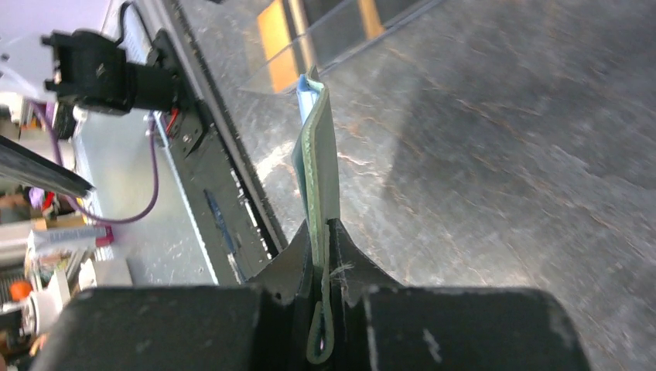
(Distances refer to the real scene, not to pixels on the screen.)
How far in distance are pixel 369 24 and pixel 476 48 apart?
88mm

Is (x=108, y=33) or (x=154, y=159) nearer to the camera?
(x=154, y=159)

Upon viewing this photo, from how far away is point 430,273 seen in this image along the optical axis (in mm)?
258

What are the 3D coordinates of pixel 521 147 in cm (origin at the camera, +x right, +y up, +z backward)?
(12.5, 2.5, -21.3)

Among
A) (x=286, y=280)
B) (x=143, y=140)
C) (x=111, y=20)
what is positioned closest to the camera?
(x=286, y=280)

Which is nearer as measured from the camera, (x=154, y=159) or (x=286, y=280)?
(x=286, y=280)

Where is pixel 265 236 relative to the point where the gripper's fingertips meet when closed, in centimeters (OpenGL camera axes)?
(-6.9, -4.0, -23.5)

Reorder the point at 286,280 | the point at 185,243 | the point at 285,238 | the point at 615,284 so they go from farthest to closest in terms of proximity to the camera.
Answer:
1. the point at 185,243
2. the point at 285,238
3. the point at 615,284
4. the point at 286,280

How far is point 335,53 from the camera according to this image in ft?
0.962

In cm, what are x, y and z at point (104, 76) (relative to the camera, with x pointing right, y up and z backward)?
(-25.5, 12.7, -38.2)

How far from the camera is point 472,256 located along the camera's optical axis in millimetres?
236

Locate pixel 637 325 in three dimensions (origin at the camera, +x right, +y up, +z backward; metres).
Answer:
(0.171, -0.076, -0.182)

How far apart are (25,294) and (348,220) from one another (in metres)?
3.738

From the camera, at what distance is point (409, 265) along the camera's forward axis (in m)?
0.268

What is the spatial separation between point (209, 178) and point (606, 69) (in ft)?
1.350

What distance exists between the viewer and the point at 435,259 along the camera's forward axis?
0.254 meters

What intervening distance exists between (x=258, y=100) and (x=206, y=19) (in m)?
0.158

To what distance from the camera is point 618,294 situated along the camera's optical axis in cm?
18.6

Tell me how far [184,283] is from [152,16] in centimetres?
42.1

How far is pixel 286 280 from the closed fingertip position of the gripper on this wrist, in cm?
7.0

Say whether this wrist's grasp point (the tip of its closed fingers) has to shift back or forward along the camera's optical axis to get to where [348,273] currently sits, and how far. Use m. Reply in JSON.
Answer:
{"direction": "back", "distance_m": 0.065}

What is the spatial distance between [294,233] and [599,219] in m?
0.251

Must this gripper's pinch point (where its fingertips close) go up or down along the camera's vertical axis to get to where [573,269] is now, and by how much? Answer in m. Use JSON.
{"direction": "down", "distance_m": 0.033}

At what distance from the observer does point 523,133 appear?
0.212 m

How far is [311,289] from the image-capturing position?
3.19 inches

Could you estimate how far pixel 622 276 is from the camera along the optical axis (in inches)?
7.28

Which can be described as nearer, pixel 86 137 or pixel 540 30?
pixel 540 30
